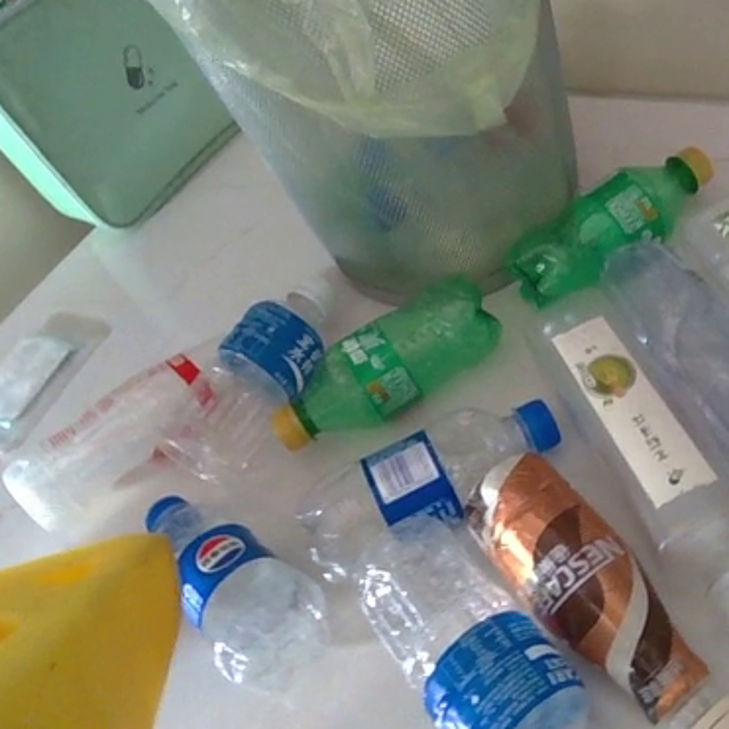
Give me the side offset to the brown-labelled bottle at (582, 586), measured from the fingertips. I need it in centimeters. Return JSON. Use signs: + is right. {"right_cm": 5.8}
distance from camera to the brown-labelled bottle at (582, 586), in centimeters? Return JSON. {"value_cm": 35.7}
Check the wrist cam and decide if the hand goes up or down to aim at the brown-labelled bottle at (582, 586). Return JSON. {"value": "down"}
